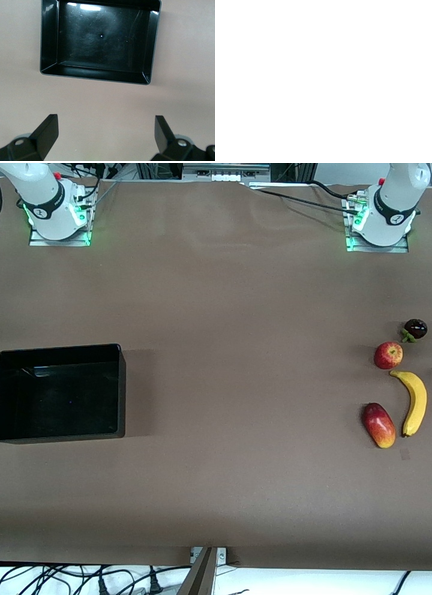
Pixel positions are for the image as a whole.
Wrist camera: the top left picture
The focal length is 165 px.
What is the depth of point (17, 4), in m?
0.540
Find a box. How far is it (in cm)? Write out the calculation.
Location: (50, 29)
Opposite edges: (40, 30), (155, 42)
Size in pixels = sqrt((155 - 40)^2 + (42 - 30)^2) = 116 px
Real size ≈ 33.3 cm
Distance = focal length * real size / size in pixels = 165 * 33.3 / 116 = 47.4 cm
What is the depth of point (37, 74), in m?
0.575
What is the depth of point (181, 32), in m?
0.546
